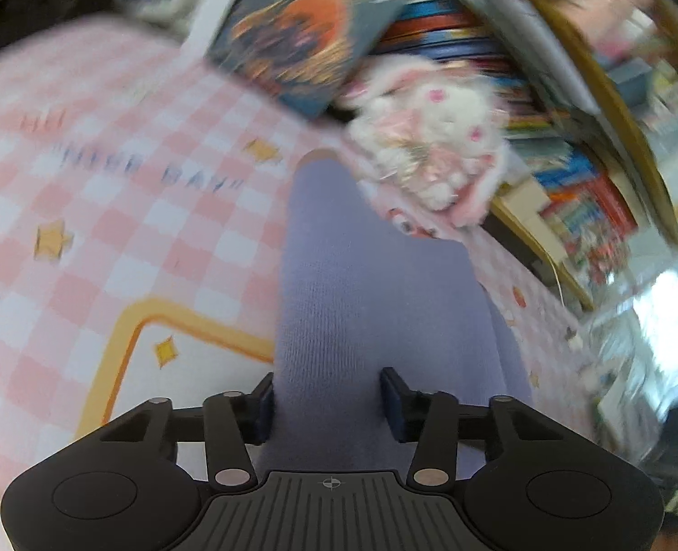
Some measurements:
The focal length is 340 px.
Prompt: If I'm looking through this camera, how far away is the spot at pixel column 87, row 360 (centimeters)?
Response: Somewhere near 12.6 centimeters.

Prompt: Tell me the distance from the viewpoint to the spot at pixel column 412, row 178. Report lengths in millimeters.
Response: It's about 377 millimeters away.

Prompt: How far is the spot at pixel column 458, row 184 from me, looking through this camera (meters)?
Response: Roughly 0.379 meters.

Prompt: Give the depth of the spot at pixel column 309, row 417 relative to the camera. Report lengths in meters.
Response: It's roughly 0.116 meters from the lens.

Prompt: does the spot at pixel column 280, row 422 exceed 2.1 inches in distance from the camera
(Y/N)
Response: Y

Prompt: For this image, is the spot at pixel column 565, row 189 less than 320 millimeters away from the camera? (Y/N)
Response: N

